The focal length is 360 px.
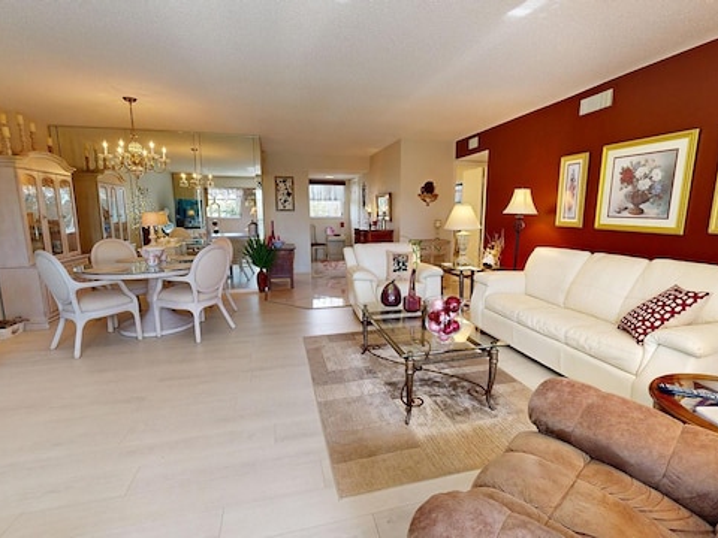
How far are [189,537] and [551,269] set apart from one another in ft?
11.1

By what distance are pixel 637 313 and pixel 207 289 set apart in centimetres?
368

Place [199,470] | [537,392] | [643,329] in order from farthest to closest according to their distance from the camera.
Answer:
[643,329], [199,470], [537,392]

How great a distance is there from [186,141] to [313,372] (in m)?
4.37

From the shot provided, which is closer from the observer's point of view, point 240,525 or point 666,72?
point 240,525

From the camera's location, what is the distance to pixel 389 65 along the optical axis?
2900mm

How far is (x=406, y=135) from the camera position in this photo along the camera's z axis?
18.5 feet

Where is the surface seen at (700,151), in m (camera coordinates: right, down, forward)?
(2.56, -0.88, 2.58)

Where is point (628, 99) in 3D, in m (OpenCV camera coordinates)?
(2.39, -1.50, 3.07)

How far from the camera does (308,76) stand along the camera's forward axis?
10.4 ft

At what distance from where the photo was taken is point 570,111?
368 cm

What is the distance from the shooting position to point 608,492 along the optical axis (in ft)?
3.35

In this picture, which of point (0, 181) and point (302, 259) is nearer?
point (0, 181)

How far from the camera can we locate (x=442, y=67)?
2.95 metres

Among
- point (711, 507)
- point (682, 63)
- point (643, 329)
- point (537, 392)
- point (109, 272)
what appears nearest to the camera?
point (711, 507)

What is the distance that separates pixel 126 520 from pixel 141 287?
3241 millimetres

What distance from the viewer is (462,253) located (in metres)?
4.96

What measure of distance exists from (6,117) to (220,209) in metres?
2.61

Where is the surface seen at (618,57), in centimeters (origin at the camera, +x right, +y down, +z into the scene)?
(206, -168, 276)

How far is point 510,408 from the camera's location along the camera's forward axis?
230 centimetres

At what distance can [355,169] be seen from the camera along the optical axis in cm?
804

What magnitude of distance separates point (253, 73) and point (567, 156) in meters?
3.24

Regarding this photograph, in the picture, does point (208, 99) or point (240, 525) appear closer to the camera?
point (240, 525)
